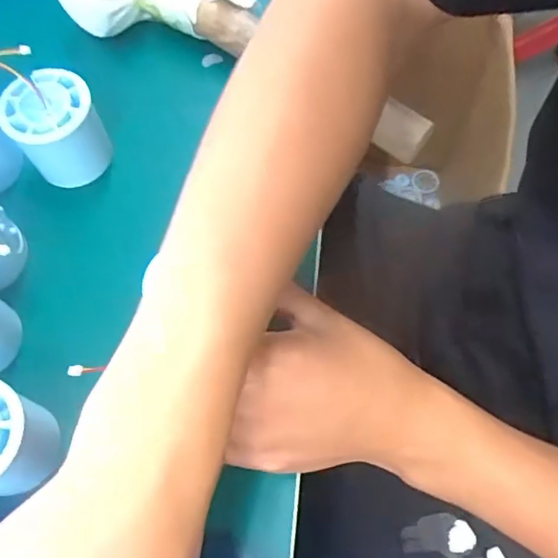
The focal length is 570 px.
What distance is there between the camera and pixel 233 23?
0.387 metres

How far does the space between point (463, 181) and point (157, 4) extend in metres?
0.608

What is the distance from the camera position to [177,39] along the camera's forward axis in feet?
1.419

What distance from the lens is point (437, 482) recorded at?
0.290m

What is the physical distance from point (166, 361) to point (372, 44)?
0.512ft

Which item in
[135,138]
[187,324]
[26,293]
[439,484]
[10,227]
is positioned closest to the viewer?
[187,324]

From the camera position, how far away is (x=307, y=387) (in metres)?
0.266

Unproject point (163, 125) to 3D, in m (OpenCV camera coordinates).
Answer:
(-0.096, -0.127, 0.477)

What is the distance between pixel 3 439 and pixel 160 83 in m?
0.304

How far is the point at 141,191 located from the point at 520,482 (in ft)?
1.239

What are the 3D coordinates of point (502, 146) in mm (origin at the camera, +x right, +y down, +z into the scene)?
(329, -195, 848)

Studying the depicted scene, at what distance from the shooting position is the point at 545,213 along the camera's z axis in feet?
1.136

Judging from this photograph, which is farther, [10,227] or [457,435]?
[10,227]

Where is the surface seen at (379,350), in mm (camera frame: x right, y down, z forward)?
(51, 37, 290)

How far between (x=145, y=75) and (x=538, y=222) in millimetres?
320

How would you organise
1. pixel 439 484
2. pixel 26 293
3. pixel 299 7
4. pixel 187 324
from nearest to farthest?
pixel 187 324, pixel 299 7, pixel 439 484, pixel 26 293

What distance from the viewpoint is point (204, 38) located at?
0.416 m

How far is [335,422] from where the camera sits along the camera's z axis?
10.68 inches

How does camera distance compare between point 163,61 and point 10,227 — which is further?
point 163,61

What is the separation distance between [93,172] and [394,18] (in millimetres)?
226

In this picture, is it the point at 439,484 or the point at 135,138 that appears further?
the point at 135,138

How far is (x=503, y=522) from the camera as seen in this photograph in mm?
296

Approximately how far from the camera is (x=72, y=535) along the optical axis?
19.9 centimetres
